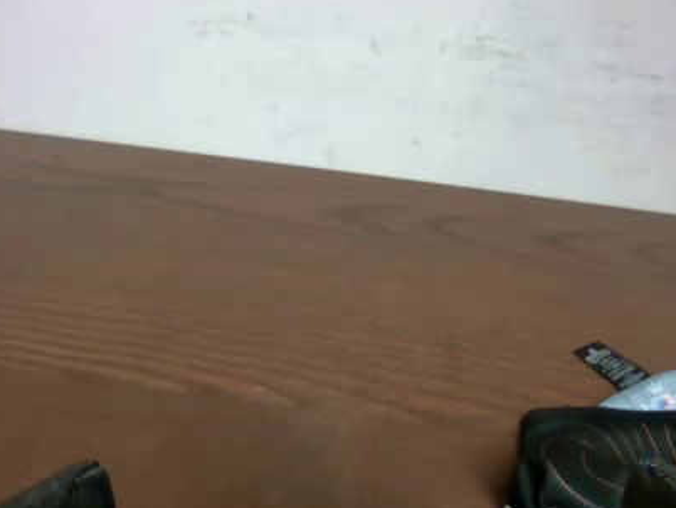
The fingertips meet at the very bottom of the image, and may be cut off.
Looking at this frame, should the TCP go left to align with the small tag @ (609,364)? no
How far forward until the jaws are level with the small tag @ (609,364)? 25.2 centimeters
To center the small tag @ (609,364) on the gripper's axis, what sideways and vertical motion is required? right: 16.6 centimeters, down: 13.8 centimeters
